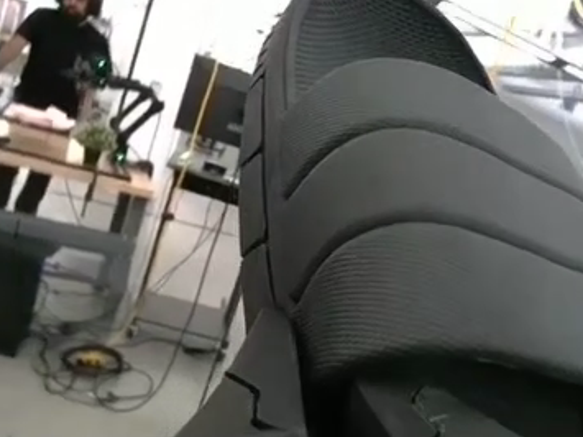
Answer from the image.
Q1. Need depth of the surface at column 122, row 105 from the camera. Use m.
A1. Around 2.91 m

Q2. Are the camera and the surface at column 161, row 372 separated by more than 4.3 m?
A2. Nope

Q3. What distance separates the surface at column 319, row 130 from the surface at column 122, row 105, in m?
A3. Around 3.00 m

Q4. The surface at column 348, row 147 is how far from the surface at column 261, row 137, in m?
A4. Around 0.03 m

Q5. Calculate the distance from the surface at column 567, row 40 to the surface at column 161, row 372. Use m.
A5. Around 3.86 m

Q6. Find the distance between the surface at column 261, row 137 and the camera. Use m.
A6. Around 0.13 m

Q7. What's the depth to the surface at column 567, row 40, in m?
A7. Around 4.22 m

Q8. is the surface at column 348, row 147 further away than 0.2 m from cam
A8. Nope

